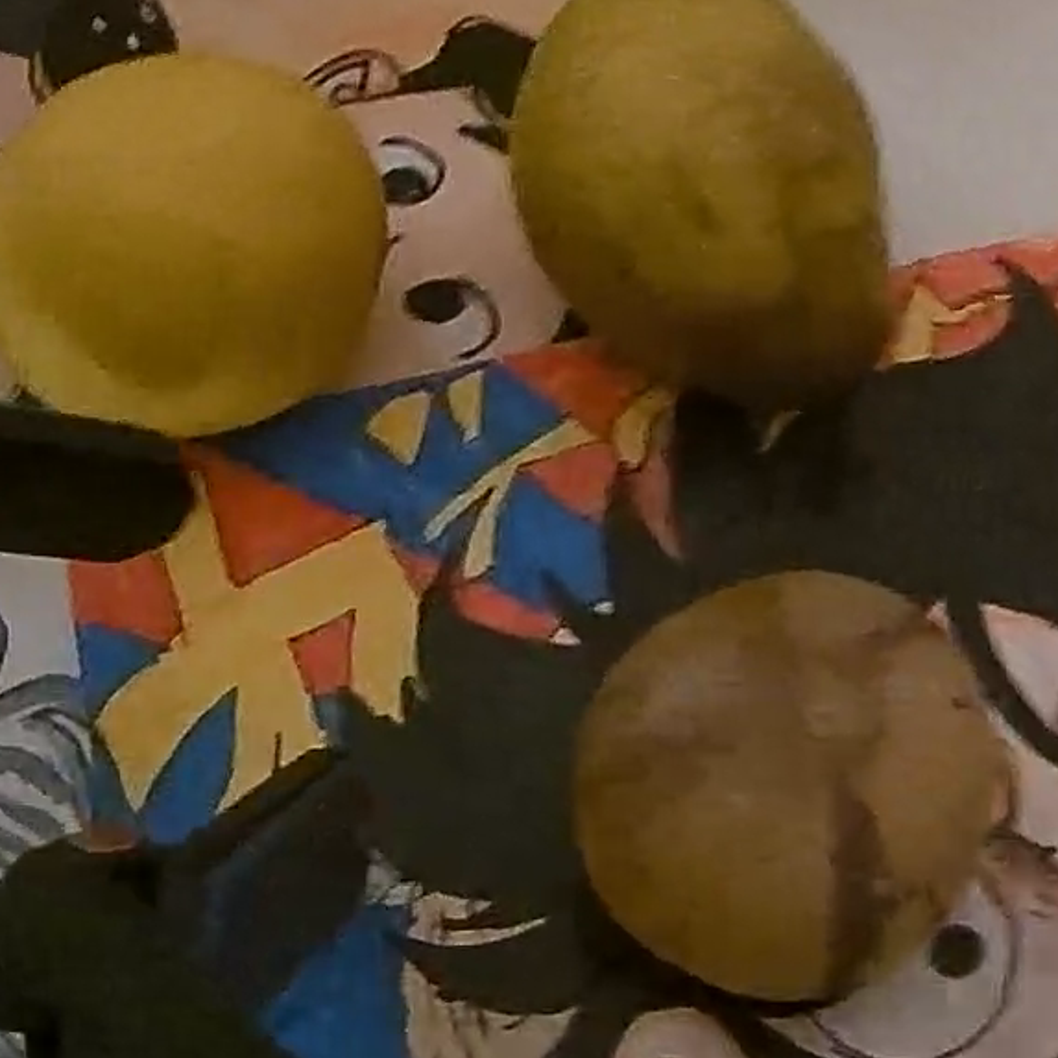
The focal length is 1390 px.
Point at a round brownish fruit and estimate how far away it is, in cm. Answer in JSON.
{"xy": [778, 781], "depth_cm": 13.7}
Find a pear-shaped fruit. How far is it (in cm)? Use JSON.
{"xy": [704, 172], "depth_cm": 18.0}
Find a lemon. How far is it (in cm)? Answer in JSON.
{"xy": [178, 246], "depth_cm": 16.6}
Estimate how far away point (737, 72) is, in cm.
18.3
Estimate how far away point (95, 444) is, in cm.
14.4
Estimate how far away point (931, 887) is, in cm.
14.1
